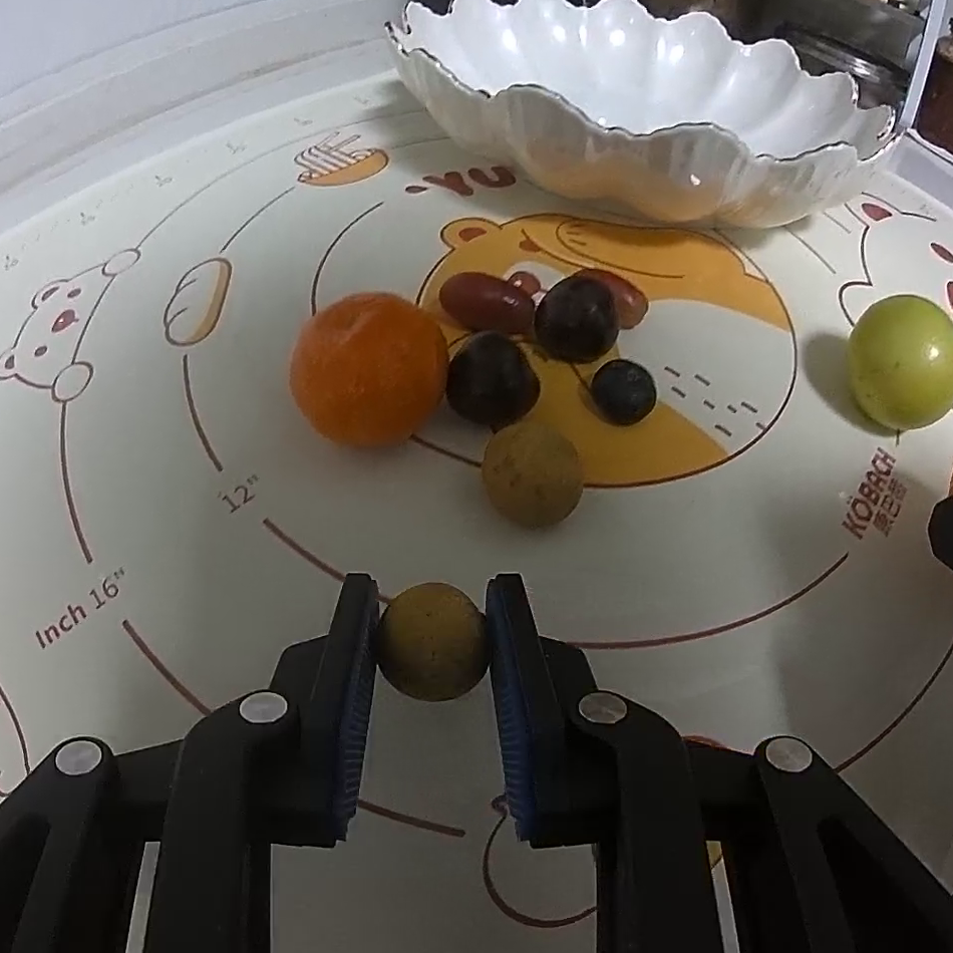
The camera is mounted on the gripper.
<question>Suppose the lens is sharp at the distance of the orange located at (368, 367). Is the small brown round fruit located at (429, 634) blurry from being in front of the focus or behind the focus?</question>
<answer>in front of the focus</answer>
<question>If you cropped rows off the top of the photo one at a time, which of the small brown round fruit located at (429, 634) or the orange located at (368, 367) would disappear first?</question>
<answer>the orange</answer>
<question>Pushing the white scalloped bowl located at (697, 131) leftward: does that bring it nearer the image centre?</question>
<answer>yes</answer>
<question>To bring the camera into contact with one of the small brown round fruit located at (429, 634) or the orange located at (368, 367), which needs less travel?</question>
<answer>the small brown round fruit</answer>
